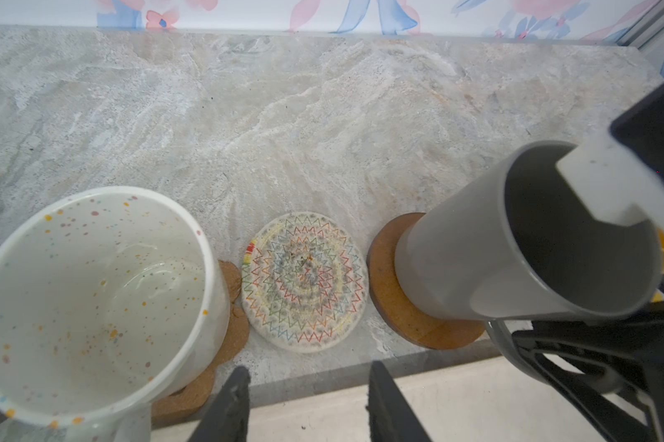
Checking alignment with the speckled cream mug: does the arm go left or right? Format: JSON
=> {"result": "left"}
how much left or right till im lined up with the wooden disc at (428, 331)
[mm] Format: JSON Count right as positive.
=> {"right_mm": 97}
